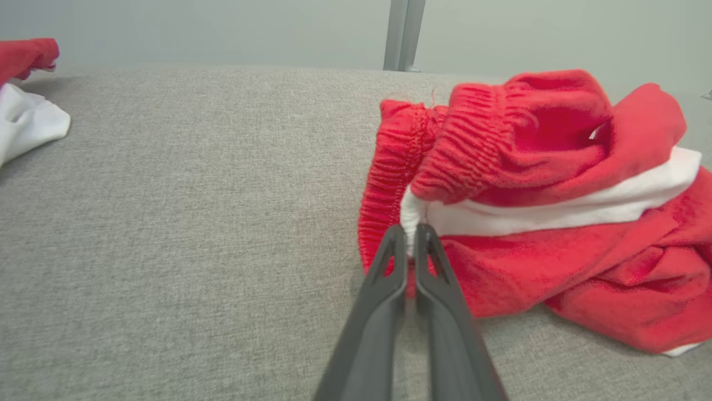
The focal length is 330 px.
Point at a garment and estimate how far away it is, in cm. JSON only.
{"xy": [622, 256], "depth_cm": 14.4}
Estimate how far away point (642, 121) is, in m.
0.137
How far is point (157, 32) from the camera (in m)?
0.511
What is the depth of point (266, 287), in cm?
14.9
